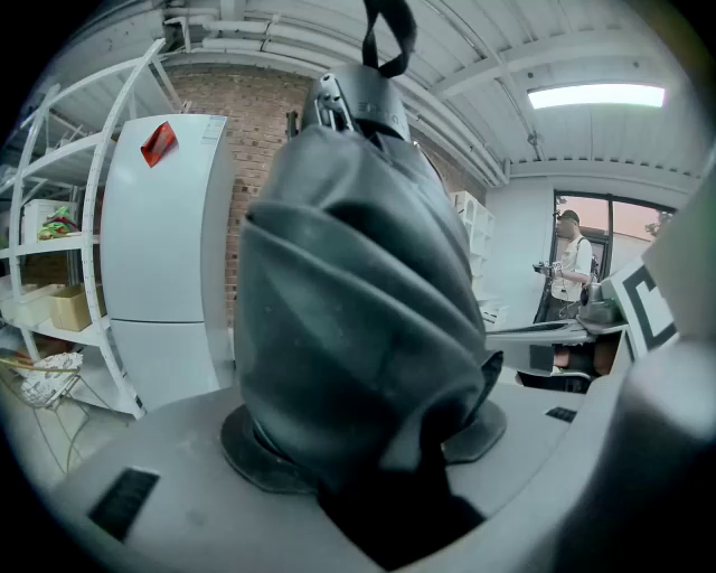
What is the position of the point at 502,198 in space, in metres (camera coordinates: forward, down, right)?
(2.038, -1.385, 2.249)

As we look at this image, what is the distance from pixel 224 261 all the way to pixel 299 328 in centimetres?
119.3

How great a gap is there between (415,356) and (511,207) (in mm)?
3201

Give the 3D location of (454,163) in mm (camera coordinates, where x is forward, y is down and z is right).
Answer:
(1821, -1649, 1266)

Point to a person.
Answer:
[573,270]

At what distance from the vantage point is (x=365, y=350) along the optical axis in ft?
0.22

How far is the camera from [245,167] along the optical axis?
0.88 metres

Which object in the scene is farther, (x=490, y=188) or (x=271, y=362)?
(x=490, y=188)

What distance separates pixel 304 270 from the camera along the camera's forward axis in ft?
0.21

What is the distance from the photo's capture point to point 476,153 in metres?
1.59

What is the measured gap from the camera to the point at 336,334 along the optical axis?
66mm

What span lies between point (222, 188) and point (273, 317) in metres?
0.99

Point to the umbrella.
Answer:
[358, 291]

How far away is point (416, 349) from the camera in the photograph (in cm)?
6.8

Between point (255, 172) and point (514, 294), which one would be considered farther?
point (514, 294)

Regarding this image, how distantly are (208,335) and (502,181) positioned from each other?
3.70 metres

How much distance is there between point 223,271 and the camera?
0.88 metres

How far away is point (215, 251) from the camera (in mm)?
691

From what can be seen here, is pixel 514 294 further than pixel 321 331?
Yes
